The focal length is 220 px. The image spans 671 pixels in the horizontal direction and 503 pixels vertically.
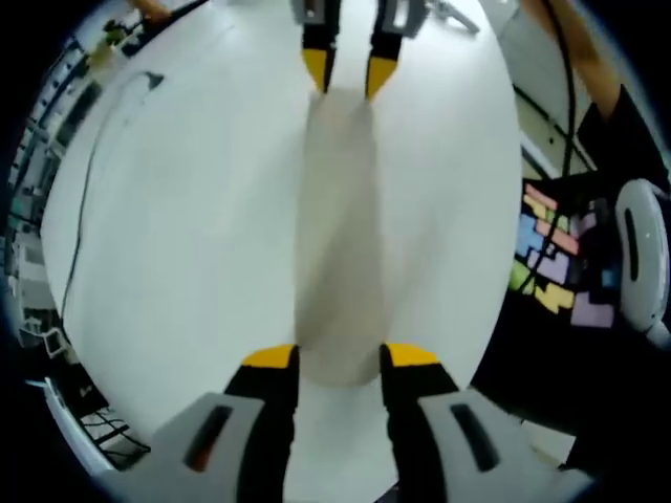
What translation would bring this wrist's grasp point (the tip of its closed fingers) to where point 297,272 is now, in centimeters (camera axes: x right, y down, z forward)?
(-3.1, -3.3, 3.6)

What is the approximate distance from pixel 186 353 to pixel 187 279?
7.2 centimetres

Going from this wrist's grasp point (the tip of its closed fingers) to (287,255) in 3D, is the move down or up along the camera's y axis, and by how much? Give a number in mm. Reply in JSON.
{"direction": "up", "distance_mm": 46}

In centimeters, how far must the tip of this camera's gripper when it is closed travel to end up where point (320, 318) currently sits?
2.5

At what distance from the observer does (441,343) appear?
0.526 feet

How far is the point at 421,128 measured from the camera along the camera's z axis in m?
0.193

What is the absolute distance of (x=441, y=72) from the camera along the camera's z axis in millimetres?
215

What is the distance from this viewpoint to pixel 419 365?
81 mm

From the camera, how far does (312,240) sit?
16.0 centimetres

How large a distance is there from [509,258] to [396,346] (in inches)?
6.41

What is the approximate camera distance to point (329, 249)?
0.155 m

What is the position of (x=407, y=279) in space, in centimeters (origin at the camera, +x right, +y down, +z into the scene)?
(5.1, 2.4, 16.8)

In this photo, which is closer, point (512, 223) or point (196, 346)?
point (196, 346)

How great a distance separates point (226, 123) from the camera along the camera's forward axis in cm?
18.7

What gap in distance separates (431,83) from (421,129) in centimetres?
9.9

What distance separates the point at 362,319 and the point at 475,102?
305mm

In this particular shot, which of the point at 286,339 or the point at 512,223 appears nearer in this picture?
the point at 286,339

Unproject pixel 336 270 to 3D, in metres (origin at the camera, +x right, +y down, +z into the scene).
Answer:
(-0.005, 0.015, 0.151)

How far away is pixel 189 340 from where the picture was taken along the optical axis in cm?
15.1

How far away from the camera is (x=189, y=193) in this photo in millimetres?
173

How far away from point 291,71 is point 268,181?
6.50 inches

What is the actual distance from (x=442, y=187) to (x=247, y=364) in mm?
200

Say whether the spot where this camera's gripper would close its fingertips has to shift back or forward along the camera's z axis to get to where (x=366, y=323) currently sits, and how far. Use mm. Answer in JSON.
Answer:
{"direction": "forward", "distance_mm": 21}

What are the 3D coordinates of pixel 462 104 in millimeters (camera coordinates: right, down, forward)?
(153, -185, 205)
